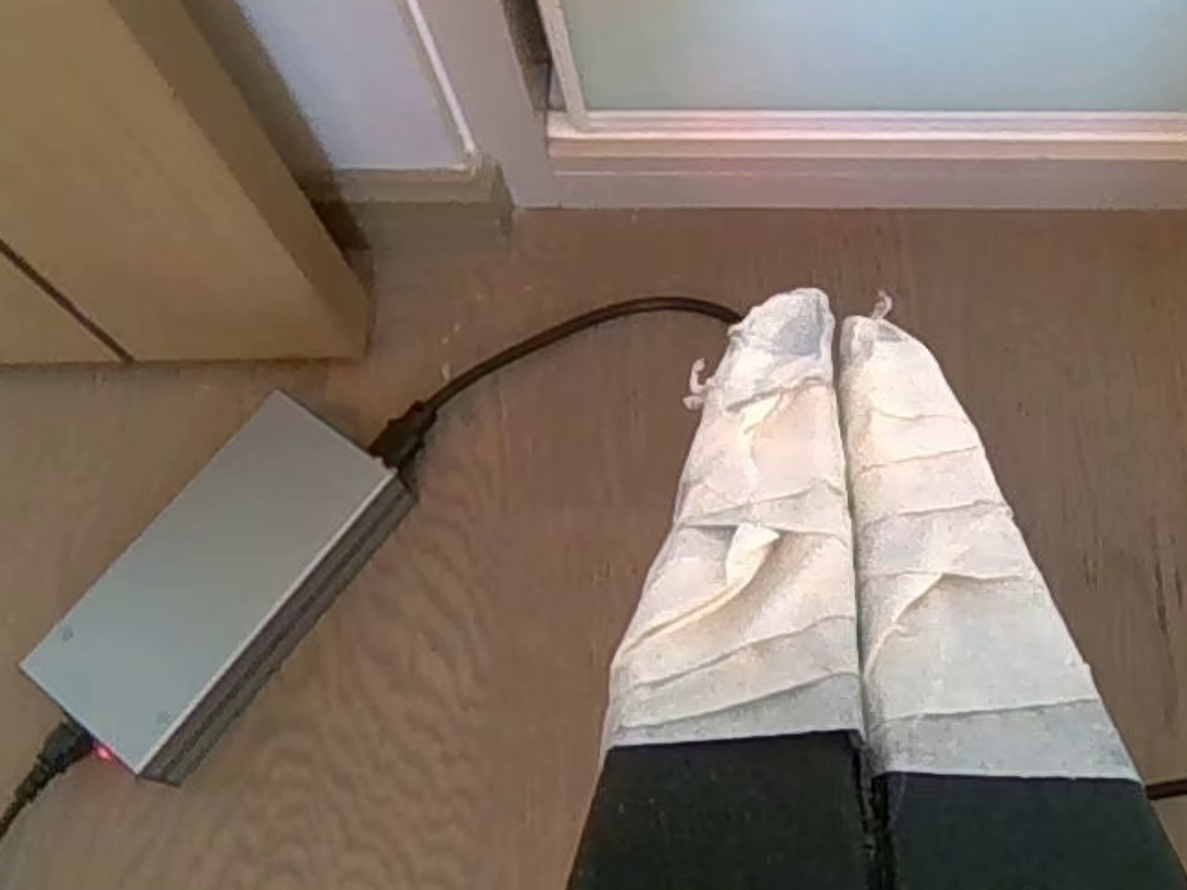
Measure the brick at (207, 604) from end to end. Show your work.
True span ≈ 22.0 cm
Opposite edges: (88, 736), (355, 443)
Span in pixels = √((355 - 88)² + (736 - 443)²) = 396 px
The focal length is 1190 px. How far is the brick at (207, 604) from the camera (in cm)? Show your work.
Depth = focal length · true span / span in pixels = 1190 · 22.0 / 396 = 66.1 cm
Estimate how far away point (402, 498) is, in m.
0.749
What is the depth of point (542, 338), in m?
0.819
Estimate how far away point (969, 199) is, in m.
0.839
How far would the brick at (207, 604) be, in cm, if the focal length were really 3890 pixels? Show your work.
Depth = focal length · true span / span in pixels = 3890 · 22.0 / 396 = 216.1 cm
